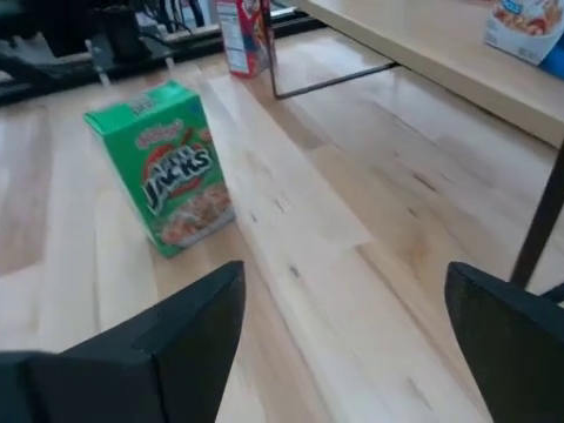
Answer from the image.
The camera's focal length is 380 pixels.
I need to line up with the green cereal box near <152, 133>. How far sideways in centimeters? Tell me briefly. Around 12.1 cm to the left.
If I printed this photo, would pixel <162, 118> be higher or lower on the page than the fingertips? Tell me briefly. Pixel <162, 118> is higher in the photo.
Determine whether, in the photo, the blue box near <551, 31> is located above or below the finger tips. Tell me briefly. The blue box near <551, 31> appears above the finger tips in the photo.
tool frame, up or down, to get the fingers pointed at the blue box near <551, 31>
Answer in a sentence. It's up in the gripper's frame.
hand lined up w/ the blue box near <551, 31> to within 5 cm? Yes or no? no
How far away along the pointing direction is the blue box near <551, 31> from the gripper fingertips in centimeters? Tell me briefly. The blue box near <551, 31>: 10.4 cm.
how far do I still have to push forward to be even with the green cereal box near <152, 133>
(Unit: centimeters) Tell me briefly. Roughly 16.6 cm ahead of the tips.
